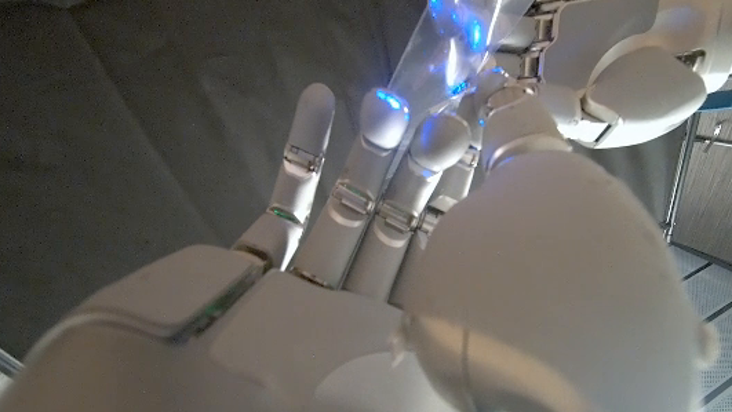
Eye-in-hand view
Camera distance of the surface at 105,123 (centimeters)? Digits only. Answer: 43.4
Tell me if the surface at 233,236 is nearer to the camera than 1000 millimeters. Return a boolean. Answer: true
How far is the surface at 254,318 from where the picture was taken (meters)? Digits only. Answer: 0.066
